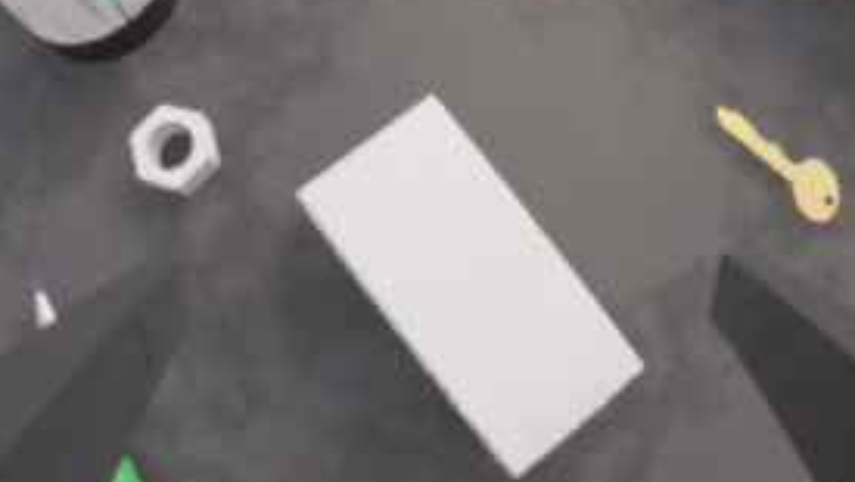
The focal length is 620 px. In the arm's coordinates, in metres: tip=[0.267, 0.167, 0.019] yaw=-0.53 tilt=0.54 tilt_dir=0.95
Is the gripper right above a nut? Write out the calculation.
Nut: at (160, 135)
Going straight down, the gripper lands at: (447, 298)
Offset right in the image: about -0.071 m
Offset up in the image: about 0.040 m
Image right, in the arm's axes = (cos(yaw), sin(yaw)) = (cos(-0.53), sin(-0.53)) = (0.863, -0.506)
Image up, in the arm's axes = (-sin(yaw), cos(yaw)) = (0.506, 0.863)
Move = offset right * image right + offset up * image up = -0.071 * (0.863, -0.506) + 0.040 * (0.506, 0.863) = (-0.041, 0.070) m
New position = tip + move = (0.267, 0.167) + (-0.041, 0.070) = (0.226, 0.237) m
Distance to move = sqrt((-0.041)^2 + 0.070^2) = 0.081 m
Lined up (within 0.02 m)? 0.081 >= 0.02, so no
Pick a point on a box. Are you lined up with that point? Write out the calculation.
Box: at (471, 284)
Going straight down, the gripper lands at: (447, 298)
Offset right in the image: about 0.006 m
Offset up in the image: about 0.002 m
Image right, in the arm's axes = (cos(yaw), sin(yaw)) = (cos(-0.53), sin(-0.53)) = (0.863, -0.506)
Image up, in the arm's axes = (-sin(yaw), cos(yaw)) = (0.506, 0.863)
Move = offset right * image right + offset up * image up = 0.006 * (0.863, -0.506) + 0.002 * (0.506, 0.863) = (0.006, -0.001) m
New position = tip + move = (0.267, 0.167) + (0.006, -0.001) = (0.273, 0.166) m
Distance to move = sqrt(0.006^2 + (-0.001)^2) = 0.006 m
Lined up (within 0.02 m)? 0.006 < 0.02, so yes
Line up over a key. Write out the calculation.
Key: at (800, 178)
Going straight down, the gripper lands at: (447, 298)
Offset right in the image: about 0.112 m
Offset up in the image: about 0.030 m
Image right, in the arm's axes = (cos(yaw), sin(yaw)) = (cos(-0.53), sin(-0.53)) = (0.863, -0.506)
Image up, in the arm's axes = (-sin(yaw), cos(yaw)) = (0.506, 0.863)
Move = offset right * image right + offset up * image up = 0.112 * (0.863, -0.506) + 0.030 * (0.506, 0.863) = (0.112, -0.031) m
New position = tip + move = (0.267, 0.167) + (0.112, -0.031) = (0.379, 0.136) m
Distance to move = sqrt(0.112^2 + (-0.031)^2) = 0.116 m
Lined up before the move (within 0.02 m)? 0.116 >= 0.02, so no
